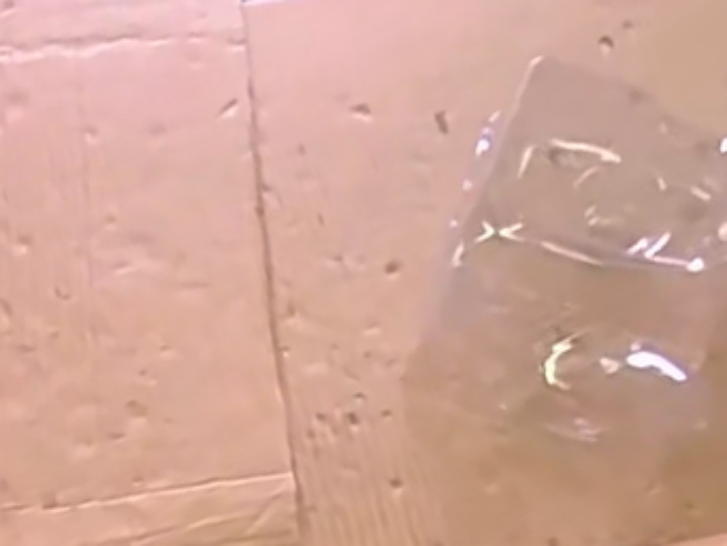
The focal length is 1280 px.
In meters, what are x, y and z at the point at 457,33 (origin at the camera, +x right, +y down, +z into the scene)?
(0.048, -0.129, 0.719)

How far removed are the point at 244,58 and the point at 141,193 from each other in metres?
0.096

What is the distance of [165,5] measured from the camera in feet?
2.324

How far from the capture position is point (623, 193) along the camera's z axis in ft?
2.241

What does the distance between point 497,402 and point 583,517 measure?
6.8 centimetres

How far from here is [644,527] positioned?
0.625m

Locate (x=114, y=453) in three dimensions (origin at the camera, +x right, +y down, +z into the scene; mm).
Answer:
(-123, 88, 610)

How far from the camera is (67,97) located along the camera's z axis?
26.99 inches

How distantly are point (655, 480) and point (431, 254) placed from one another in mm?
156

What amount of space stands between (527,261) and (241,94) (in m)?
0.175

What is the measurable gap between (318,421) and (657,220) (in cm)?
20.6

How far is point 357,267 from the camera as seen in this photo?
66.6 centimetres

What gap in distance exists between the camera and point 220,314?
651 mm

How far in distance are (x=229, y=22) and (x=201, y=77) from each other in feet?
0.118

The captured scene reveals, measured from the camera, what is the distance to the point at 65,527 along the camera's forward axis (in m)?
0.592

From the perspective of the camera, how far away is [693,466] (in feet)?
2.083

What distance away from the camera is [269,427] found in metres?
0.627

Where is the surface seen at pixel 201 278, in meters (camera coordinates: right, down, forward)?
(-0.085, 0.003, 0.655)
